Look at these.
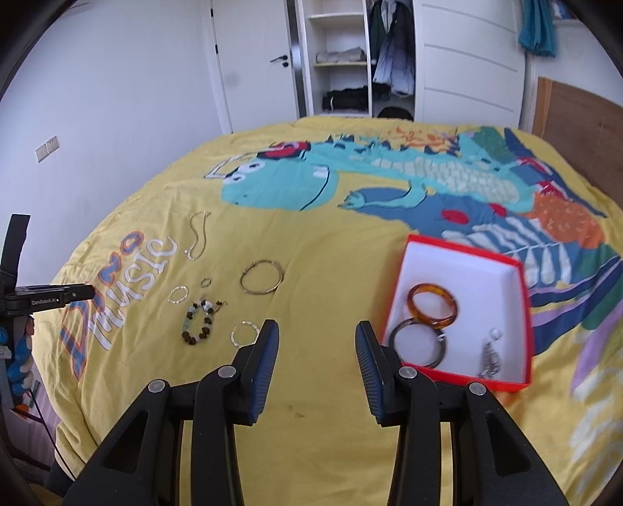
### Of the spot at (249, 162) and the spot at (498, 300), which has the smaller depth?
the spot at (498, 300)

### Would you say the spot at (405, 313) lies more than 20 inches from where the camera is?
no

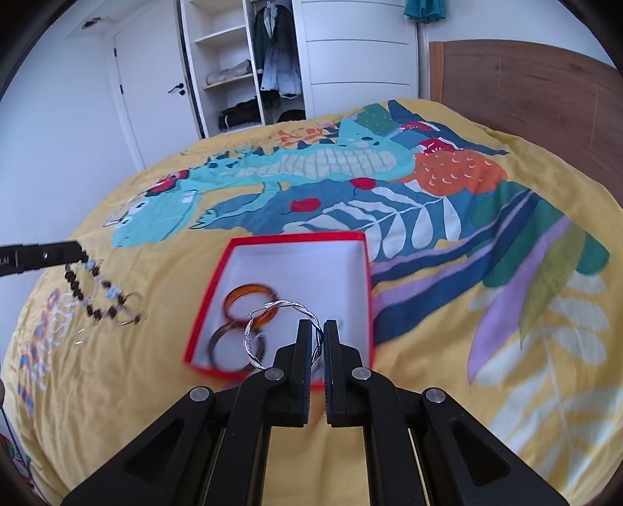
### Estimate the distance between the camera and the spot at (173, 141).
65.3 inches

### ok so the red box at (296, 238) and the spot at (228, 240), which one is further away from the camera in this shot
the spot at (228, 240)

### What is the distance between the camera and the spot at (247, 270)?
13.8 inches

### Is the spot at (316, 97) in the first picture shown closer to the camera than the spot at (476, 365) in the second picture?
no

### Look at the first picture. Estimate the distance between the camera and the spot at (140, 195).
29.2 inches

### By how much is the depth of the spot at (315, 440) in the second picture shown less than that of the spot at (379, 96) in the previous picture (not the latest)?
42.5 inches

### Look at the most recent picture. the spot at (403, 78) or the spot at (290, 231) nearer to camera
the spot at (290, 231)

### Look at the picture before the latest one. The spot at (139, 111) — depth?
44.2 inches

